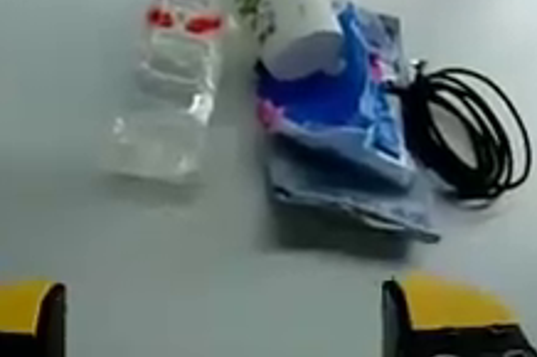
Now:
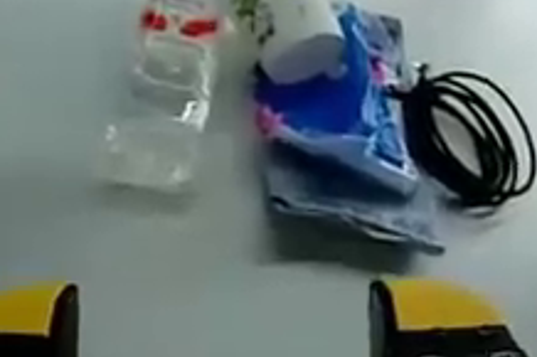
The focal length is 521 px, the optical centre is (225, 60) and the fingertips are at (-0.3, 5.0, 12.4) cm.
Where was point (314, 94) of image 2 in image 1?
[313, 90]
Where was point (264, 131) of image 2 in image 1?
[266, 125]
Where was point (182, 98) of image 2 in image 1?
[189, 91]
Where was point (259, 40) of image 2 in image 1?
[261, 38]
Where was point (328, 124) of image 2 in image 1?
[329, 117]
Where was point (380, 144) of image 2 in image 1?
[378, 136]
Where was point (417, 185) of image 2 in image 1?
[414, 177]
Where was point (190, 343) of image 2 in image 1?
[195, 329]
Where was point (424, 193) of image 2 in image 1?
[421, 185]
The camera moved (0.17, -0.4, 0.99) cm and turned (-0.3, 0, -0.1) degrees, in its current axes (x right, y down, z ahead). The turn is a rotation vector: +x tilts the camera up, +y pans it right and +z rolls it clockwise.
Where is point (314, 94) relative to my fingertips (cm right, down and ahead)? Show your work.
In image 1: (313, 90)
Lens distortion: small
With the camera's turn undone = (313, 90) rotated by (0.3, 0, 0.1) degrees = (313, 87)
Disparity in y = 87 - 94 = -7 px, too small to triangulate
Depth ≈ 32.2 cm
Right of the camera = (x - centre x) · depth / focal length = (314 - 225) · 32.2 / 521 = 5.5 cm
Down from the camera = (y - centre y) · depth / focal length = (94 - 60) · 32.2 / 521 = 2.1 cm
From the fingertips = (right, down, depth) - fingertips = (5.5, 2.1, 32.2) - (-0.3, 5.0, 12.4) = (5.8, -2.9, 19.8) cm
Between the fingers? no
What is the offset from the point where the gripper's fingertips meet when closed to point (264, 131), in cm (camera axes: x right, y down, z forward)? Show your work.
In image 1: (266, 125)
Lens distortion: small
With the camera's turn undone = (266, 125) rotated by (0.3, 0, 0.1) degrees = (266, 122)
Disparity in y = 122 - 131 = -9 px, too small to triangulate
Depth ≈ 28.6 cm
Right of the camera = (x - centre x) · depth / focal length = (264 - 225) · 28.6 / 521 = 2.1 cm
Down from the camera = (y - centre y) · depth / focal length = (131 - 60) · 28.6 / 521 = 3.9 cm
From the fingertips = (right, down, depth) - fingertips = (2.1, 3.9, 28.6) - (-0.3, 5.0, 12.4) = (2.4, -1.1, 16.2) cm
Between the fingers? no
